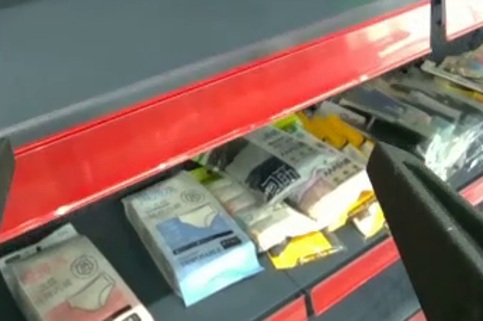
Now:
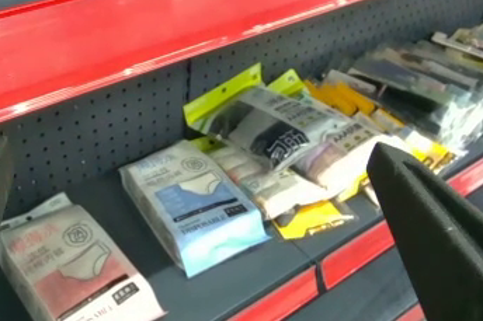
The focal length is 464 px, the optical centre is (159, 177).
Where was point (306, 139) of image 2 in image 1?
[297, 175]
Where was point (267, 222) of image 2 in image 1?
[260, 253]
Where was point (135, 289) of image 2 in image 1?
[137, 319]
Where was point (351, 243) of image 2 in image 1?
[339, 272]
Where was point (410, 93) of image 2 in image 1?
[398, 125]
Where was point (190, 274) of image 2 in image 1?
[188, 302]
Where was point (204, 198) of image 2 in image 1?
[201, 231]
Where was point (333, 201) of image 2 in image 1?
[323, 231]
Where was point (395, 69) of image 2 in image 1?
[384, 100]
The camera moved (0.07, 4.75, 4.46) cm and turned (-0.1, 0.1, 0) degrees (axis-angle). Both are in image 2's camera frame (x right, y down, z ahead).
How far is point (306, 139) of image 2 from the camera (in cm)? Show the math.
Same point in image 1: (297, 175)
Lens distortion: small
Corrected for the turn = (297, 175) rotated by (0.1, -0.1, 0) degrees = (296, 174)
Parallax in y = 174 - 139 = 35 px
Pixels from centre = 174 - 177 = -3 px
Depth = (focal length · move down - pixels from centre · move ahead) / parallax = (464 · 4.75 - (-3) · 4.46) / 35 = (2204 - (-13.38)) / 35 = 2217.38 / 35 = 63.4 cm
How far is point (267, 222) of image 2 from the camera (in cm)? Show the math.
Same point in image 1: (260, 253)
Lens distortion: small
Corrected for the turn = (260, 253) rotated by (0.1, -0.1, 0) degrees = (259, 252)
Parallax in y = 252 - 222 = 30 px
Pixels from centre = 252 - 177 = 75 px
Depth = (focal length · move down - pixels from centre · move ahead) / parallax = (464 · 4.75 - 75 · 4.46) / 30 = (2204 - 334.5) / 30 = 1869.5 / 30 = 62.3 cm
